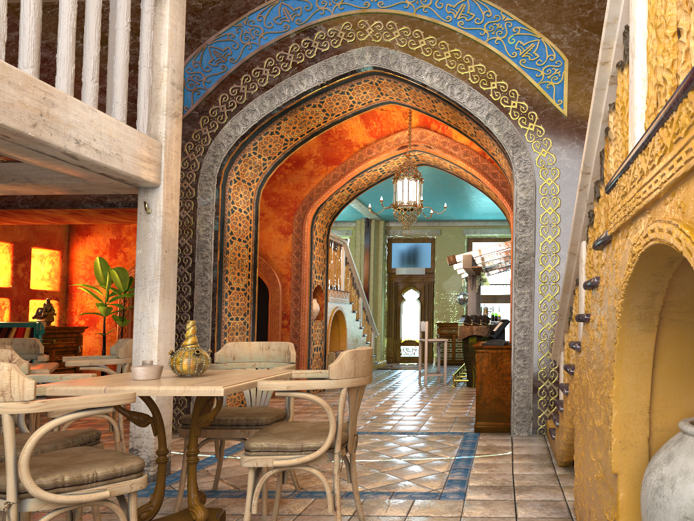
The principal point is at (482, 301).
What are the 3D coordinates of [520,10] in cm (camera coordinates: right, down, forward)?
(36, -351, 697)

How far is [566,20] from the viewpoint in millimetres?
6941

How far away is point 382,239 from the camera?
17.7 meters

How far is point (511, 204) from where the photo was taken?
10.0 meters

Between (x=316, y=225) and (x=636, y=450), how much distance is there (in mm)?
9115

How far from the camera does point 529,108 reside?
6.92m

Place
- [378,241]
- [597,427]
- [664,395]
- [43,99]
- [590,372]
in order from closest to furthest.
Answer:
[664,395] < [597,427] < [590,372] < [43,99] < [378,241]

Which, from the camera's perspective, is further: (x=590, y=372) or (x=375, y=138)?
(x=375, y=138)

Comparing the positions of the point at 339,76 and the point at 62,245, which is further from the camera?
the point at 62,245

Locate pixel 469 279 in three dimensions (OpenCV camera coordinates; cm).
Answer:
(-38, -50, 1260)

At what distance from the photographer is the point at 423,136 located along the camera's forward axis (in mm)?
10026

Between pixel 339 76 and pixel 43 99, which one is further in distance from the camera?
pixel 339 76

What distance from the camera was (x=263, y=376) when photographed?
3.51 m

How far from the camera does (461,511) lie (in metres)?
4.05

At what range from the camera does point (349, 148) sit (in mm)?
10227

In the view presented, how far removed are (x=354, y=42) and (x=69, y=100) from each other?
384 cm

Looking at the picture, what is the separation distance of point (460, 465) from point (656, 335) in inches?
132

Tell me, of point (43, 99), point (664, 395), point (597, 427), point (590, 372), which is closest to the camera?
point (664, 395)

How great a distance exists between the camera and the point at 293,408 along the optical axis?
448 centimetres

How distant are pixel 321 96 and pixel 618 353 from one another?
6137 mm

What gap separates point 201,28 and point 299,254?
400cm

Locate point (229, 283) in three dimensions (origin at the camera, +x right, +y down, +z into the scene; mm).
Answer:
(-3252, -228, 7301)

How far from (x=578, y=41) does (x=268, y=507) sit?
5968 mm
